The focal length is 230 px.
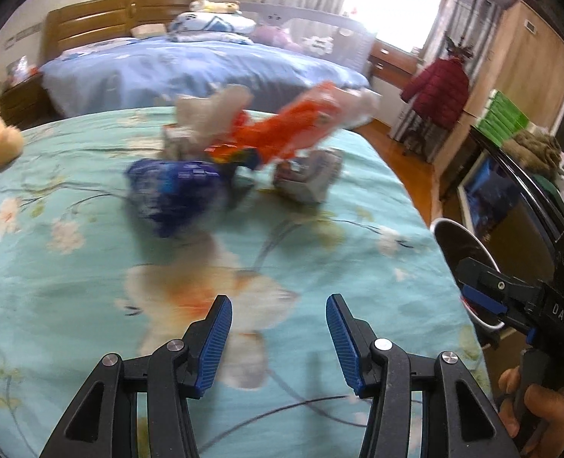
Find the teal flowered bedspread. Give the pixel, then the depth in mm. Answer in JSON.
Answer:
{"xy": [85, 284], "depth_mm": 118}

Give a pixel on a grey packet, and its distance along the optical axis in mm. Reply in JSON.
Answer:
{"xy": [310, 174], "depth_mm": 185}

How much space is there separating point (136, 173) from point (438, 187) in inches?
65.80

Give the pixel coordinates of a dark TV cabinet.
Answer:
(512, 208)

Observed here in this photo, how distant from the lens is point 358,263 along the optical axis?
0.636 feet

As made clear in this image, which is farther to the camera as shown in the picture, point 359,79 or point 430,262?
point 359,79

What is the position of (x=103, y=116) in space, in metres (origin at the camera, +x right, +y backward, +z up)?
(-0.291, -0.272, 0.190)

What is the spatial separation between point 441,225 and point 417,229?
0.400 ft

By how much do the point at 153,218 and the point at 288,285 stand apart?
0.10m

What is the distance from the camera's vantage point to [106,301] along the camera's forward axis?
11.7 centimetres

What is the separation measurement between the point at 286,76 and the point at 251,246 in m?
0.71

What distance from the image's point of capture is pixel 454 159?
4.029 ft

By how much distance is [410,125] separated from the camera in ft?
6.30

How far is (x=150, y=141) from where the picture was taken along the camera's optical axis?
0.25 meters

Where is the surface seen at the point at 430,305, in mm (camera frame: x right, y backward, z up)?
(141, -182, -70)

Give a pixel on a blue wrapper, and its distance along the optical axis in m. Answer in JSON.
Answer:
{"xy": [173, 193], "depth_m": 0.129}

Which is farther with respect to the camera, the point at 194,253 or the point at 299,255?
the point at 299,255

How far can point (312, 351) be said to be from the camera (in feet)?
0.44

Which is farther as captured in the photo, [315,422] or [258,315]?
[258,315]

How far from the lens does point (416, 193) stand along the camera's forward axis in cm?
140.0

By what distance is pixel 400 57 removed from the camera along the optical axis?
166.0cm
